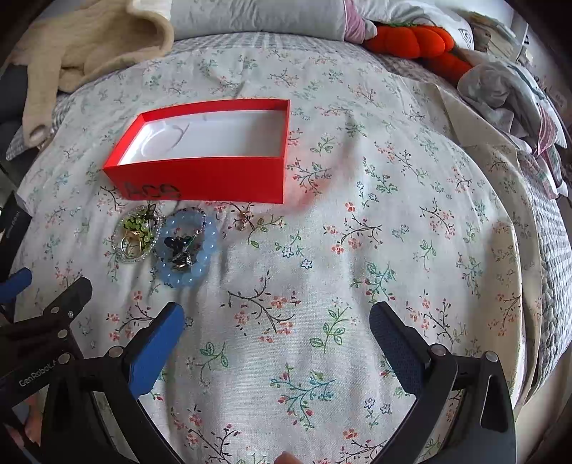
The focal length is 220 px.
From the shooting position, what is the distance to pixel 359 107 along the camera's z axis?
0.983 feet

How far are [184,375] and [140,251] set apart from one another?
0.120m

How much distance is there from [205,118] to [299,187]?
130mm

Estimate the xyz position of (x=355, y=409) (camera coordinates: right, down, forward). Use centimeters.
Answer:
(5.7, 12.9, 12.4)

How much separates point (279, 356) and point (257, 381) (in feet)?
0.080

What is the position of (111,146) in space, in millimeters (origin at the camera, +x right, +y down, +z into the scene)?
(-261, -147, 241)

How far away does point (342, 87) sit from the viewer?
0.337 meters

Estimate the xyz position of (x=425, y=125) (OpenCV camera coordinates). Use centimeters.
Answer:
(28.7, -23.1, 32.0)

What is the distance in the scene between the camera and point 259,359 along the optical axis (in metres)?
0.137

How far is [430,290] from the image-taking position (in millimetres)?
172

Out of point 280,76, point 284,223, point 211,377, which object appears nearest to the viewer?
point 211,377

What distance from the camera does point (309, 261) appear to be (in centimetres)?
18.0

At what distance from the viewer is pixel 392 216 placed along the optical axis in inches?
8.00

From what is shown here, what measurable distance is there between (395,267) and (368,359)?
0.282 ft

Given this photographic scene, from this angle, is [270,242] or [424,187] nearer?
[270,242]

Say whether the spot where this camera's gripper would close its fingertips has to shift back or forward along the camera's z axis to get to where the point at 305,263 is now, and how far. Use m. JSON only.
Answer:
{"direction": "forward", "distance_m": 0.050}

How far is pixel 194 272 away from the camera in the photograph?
17.1cm

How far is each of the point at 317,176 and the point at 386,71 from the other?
1.291 feet

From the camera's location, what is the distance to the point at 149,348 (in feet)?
0.221

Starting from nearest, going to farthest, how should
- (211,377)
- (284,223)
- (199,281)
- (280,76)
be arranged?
1. (211,377)
2. (199,281)
3. (284,223)
4. (280,76)

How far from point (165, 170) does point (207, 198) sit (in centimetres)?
5.0

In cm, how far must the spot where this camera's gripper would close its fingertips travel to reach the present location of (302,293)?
3.9

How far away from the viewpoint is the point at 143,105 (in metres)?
0.306

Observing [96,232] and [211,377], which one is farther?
[96,232]

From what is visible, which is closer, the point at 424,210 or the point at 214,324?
the point at 214,324

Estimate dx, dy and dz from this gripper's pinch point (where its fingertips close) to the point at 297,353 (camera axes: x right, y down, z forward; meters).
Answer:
(0.012, 0.043, 0.013)

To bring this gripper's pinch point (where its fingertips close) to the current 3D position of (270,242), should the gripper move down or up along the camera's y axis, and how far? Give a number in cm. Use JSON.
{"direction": "up", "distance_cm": 3.6}
